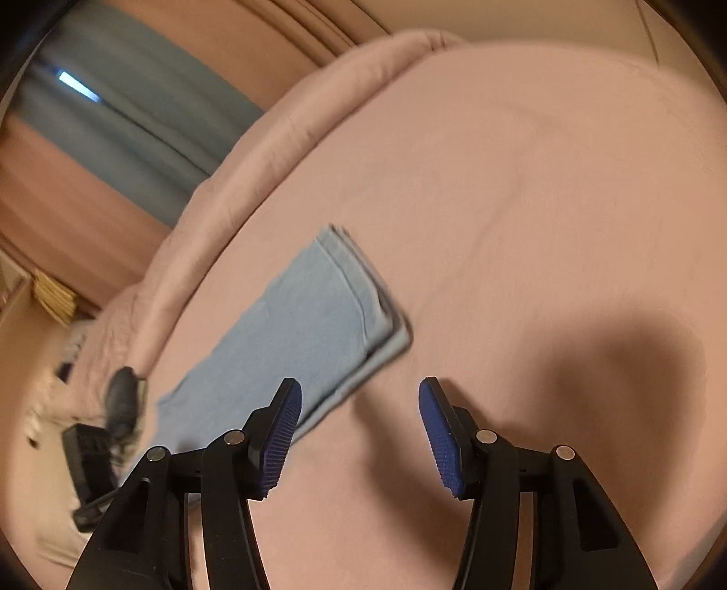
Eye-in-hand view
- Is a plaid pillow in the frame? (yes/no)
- No.
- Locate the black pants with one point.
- I can't find the black pants in this picture.
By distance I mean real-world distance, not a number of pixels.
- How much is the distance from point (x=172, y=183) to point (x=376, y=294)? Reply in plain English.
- Going straight from point (x=172, y=183) to point (x=376, y=294) covers 1457mm.
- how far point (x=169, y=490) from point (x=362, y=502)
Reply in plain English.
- From point (x=169, y=490) to point (x=362, y=502) it is 108mm.
